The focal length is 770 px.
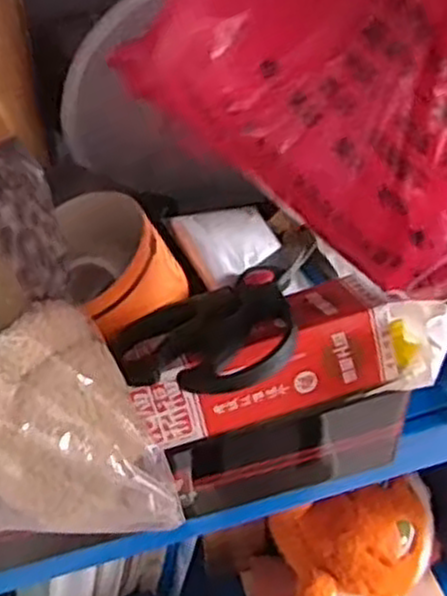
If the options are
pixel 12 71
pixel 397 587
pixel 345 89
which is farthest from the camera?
pixel 397 587

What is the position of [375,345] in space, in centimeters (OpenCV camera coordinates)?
(7.8, 2.5, 40.0)

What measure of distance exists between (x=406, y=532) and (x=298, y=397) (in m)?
0.400

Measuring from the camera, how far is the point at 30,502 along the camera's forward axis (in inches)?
11.78

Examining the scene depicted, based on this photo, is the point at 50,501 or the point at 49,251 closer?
the point at 50,501

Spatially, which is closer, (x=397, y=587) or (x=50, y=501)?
(x=50, y=501)

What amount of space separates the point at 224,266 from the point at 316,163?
0.126m

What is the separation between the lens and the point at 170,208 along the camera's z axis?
0.499 m

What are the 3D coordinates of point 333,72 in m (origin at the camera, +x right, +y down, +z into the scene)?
(0.045, -0.092, 0.329)

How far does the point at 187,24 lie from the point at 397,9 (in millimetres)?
97

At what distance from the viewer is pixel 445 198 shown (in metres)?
0.320

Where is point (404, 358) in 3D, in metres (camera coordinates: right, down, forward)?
(0.095, 0.032, 0.404)

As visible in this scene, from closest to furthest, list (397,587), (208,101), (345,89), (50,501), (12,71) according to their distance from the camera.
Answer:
(50,501) < (345,89) < (208,101) < (12,71) < (397,587)

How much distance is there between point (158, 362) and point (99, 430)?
0.072 metres

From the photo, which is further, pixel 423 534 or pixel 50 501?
pixel 423 534

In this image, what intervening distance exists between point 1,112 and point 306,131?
22.5 centimetres

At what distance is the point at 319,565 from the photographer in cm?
70.8

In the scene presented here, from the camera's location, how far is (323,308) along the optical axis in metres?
0.408

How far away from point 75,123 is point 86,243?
5.96 inches

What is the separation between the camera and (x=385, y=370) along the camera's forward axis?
0.404m

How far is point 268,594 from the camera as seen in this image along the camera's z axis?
79.8cm

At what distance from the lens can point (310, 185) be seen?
35.0 centimetres

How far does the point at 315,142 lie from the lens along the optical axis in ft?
1.116
